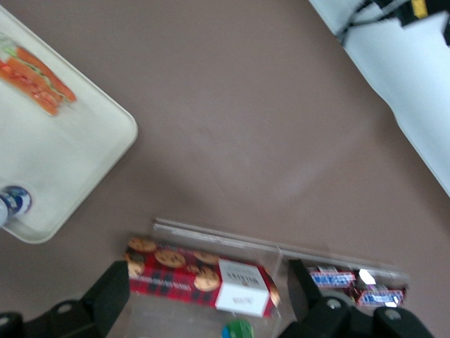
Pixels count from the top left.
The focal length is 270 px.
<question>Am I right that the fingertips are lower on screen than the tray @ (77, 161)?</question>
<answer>yes</answer>
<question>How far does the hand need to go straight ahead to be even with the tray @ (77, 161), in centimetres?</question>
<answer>about 29.1 centimetres</answer>
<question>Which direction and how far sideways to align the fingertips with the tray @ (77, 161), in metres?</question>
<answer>left by 0.238 metres</answer>
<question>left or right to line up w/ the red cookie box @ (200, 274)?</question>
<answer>left</answer>
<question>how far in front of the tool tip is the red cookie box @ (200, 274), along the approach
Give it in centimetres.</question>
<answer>about 22.7 centimetres</answer>
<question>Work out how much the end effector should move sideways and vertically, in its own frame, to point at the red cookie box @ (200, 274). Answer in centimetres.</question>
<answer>left by 3.3 centimetres; down by 13.0 centimetres</answer>
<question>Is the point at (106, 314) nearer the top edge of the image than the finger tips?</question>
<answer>no</answer>
